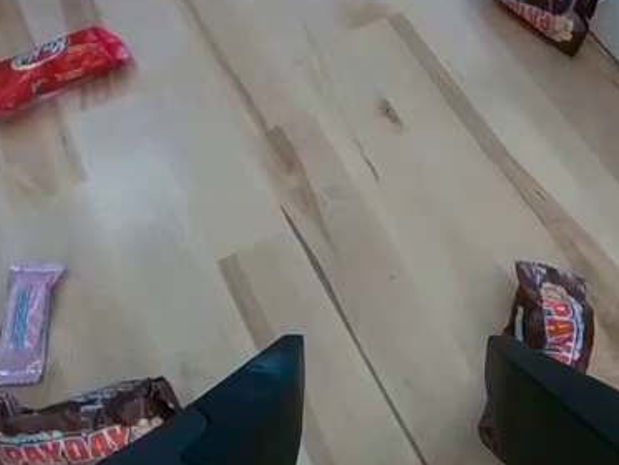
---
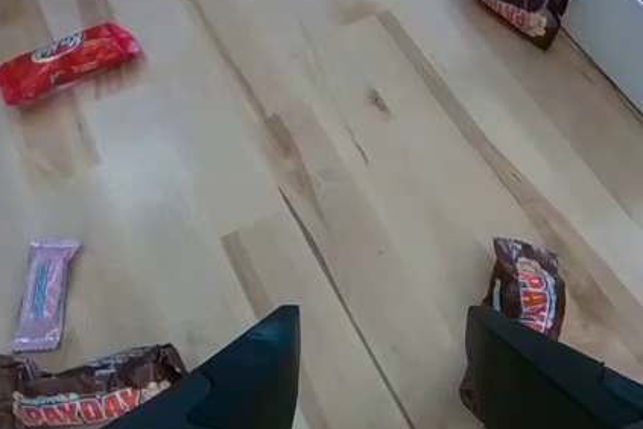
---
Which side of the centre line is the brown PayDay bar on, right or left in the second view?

left

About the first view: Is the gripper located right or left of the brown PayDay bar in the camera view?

right

